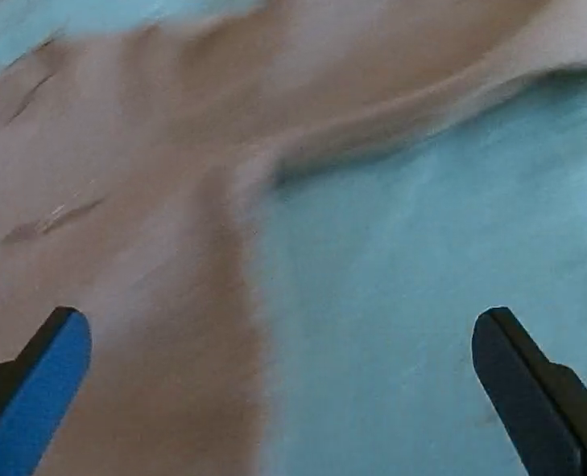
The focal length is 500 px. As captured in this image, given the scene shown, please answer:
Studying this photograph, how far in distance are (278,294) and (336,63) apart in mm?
160

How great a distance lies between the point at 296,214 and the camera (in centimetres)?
24.5

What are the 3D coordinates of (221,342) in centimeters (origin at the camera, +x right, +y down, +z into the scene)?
(-2.9, 4.4, 20.2)

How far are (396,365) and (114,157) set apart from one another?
0.238m

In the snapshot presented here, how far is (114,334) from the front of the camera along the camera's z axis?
0.754ft

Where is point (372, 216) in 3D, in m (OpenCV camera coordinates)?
(0.037, -0.010, 0.232)

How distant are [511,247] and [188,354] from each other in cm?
14.5

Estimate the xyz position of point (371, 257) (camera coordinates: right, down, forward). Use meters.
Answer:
(0.034, 0.009, 0.219)

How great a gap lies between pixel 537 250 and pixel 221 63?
0.259 m

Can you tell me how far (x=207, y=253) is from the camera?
23.1cm

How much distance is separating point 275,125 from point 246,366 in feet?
0.491

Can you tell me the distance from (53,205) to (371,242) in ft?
0.712

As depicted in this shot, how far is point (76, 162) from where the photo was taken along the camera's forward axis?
332 mm

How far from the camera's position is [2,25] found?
1.650 feet

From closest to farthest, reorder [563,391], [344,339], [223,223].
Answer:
[563,391]
[344,339]
[223,223]

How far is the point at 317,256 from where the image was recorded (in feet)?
0.745

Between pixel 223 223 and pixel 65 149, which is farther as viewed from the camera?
pixel 65 149

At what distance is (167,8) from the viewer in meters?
0.424

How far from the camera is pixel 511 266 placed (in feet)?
0.647

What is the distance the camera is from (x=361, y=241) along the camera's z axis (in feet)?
0.739

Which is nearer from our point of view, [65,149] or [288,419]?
[288,419]

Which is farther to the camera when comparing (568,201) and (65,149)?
(65,149)

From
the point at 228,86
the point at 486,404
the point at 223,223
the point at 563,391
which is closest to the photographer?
the point at 563,391
